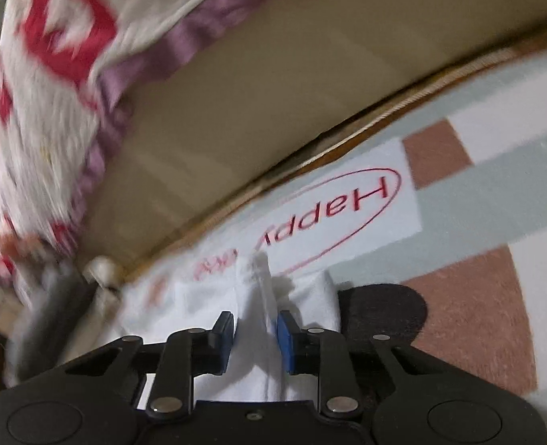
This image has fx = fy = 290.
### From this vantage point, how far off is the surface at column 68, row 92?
33.3cm.

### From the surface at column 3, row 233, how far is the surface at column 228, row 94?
82.6cm.

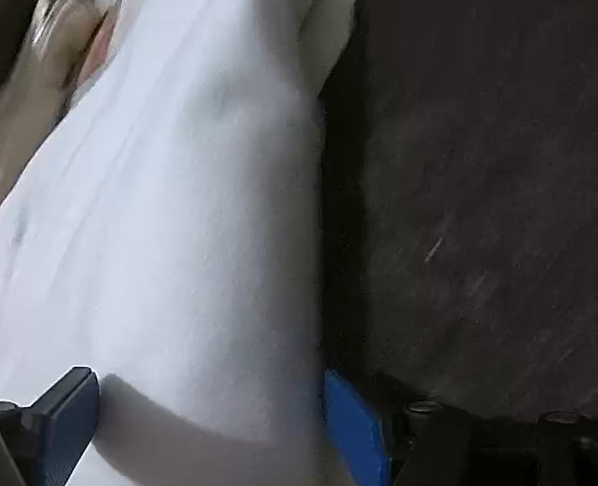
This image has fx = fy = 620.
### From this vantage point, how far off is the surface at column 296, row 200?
16.2cm.

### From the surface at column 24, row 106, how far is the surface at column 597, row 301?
43.3cm.

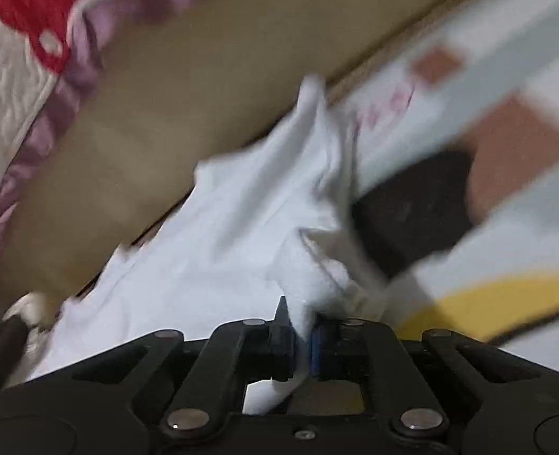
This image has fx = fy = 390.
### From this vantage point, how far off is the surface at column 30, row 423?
4.9cm.

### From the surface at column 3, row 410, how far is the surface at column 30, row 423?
0.7cm.

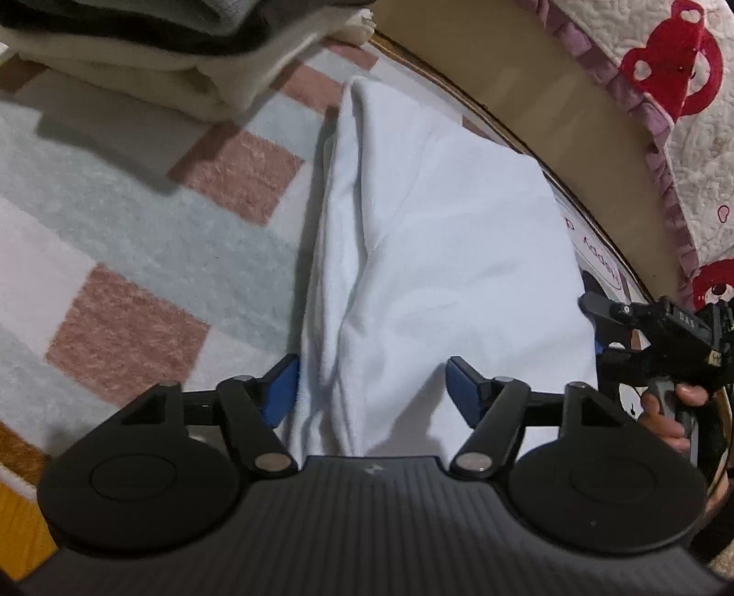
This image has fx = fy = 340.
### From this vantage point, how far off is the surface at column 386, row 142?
20.6cm.

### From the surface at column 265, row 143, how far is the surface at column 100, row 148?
10.7cm.

